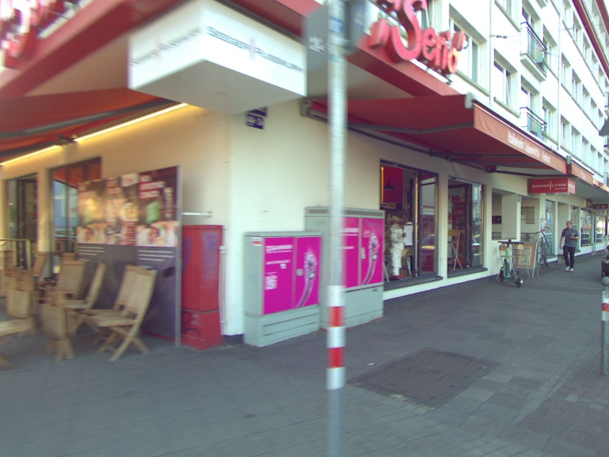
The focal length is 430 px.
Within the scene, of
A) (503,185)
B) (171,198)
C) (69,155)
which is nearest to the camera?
(171,198)

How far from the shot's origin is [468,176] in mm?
11036

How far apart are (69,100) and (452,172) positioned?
8.14 metres

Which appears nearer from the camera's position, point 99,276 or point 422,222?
point 99,276

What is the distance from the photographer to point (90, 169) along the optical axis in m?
8.64

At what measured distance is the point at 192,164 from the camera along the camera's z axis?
19.9 feet

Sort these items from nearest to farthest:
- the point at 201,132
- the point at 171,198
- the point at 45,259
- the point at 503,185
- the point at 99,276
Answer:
the point at 201,132 → the point at 171,198 → the point at 99,276 → the point at 45,259 → the point at 503,185

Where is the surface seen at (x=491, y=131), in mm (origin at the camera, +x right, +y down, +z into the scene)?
(2230, -1114, 5032)

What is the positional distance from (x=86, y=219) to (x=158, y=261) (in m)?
2.33

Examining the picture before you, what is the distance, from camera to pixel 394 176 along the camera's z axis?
14619 millimetres

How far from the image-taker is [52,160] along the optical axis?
9.57m

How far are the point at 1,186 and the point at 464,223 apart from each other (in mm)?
12615

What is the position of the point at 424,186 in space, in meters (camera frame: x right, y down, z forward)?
(2.85, -0.95, 10.13)

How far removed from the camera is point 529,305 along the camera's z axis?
8.10m

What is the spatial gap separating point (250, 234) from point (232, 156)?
967 mm

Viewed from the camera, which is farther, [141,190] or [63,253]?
[63,253]

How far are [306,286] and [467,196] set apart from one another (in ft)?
24.2

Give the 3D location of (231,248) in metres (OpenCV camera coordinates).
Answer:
(-0.91, 0.24, 5.48)

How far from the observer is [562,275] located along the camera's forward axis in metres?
13.7

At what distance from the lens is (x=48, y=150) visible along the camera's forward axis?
383 inches

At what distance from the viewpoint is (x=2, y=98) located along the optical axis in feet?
13.0

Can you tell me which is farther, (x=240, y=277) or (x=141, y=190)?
(x=141, y=190)

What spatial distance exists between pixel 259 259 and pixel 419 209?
5.00 metres
